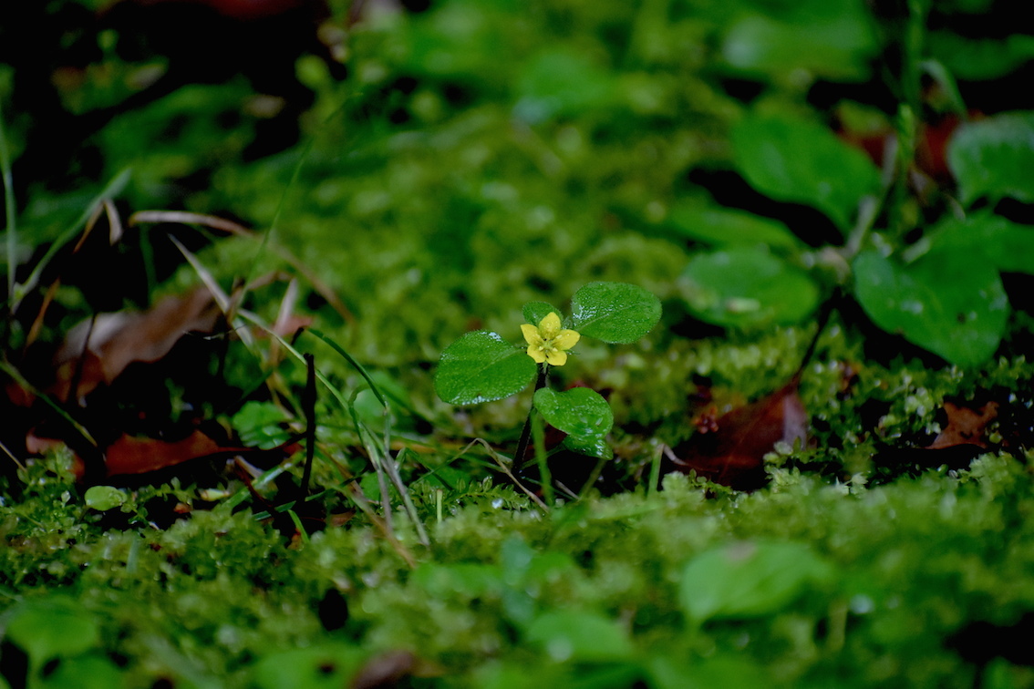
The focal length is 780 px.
Find the distance between the reddish brown leaf at (129,340) and the glossy leaf at (936,303).
Answer:
about 8.5 inches
What distance separates the small green leaf at (749,579) from the camera?
Answer:
about 5.3 inches
what is distance of the fallen leaf at (170,454) to the camera
Answer:
about 7.1 inches
